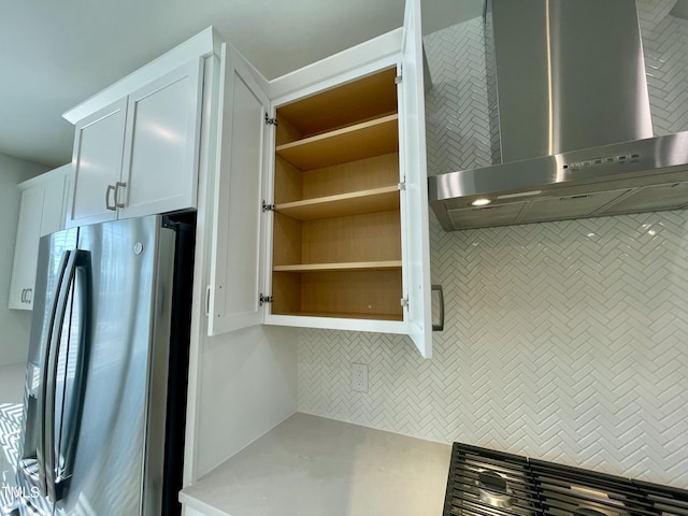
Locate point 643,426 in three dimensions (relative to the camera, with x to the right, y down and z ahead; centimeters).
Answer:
(101, 57, 92)

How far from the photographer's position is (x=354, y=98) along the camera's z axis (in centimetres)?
128

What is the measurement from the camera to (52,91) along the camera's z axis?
168 cm

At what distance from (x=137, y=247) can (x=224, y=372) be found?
553 millimetres

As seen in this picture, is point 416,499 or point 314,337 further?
point 314,337

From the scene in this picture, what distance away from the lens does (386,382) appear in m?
1.31

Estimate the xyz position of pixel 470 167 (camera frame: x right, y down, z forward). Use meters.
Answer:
(0.55, -0.40, 1.19)

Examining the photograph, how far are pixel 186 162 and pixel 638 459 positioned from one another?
6.27 ft

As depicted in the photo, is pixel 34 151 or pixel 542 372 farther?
pixel 34 151

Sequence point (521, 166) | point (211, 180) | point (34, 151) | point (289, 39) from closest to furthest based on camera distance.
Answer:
point (521, 166) < point (211, 180) < point (289, 39) < point (34, 151)

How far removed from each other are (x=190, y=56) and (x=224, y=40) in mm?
153

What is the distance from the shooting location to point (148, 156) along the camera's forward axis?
1.18 metres

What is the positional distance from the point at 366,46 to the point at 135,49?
1.19 metres

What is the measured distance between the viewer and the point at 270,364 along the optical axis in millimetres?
1325

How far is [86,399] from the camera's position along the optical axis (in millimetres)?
988

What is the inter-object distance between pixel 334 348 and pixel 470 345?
0.66m

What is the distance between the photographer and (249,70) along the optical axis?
1136 millimetres

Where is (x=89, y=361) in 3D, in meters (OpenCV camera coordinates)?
(-0.93, 0.38, 1.00)

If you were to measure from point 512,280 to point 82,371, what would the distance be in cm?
168

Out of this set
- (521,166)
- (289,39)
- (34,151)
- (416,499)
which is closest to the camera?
(521,166)

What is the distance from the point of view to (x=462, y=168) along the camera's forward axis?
3.98 feet

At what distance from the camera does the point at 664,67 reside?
0.97 metres
